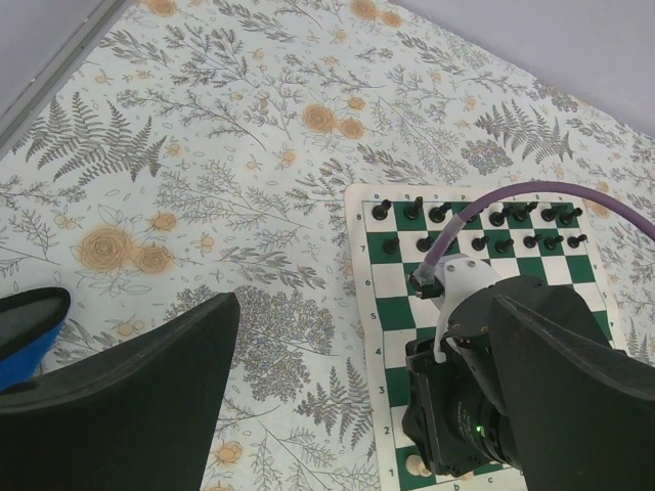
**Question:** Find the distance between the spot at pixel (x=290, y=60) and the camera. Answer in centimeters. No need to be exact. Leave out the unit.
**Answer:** 54

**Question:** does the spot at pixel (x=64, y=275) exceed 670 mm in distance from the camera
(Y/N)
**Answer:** N.

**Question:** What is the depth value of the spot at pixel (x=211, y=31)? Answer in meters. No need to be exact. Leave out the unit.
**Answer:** 0.53

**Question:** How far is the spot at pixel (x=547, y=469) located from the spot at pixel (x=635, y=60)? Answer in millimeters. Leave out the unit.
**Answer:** 668

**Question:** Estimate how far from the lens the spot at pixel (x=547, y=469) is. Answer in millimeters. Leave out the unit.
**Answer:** 99

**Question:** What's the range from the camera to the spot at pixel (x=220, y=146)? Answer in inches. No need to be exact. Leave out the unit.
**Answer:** 19

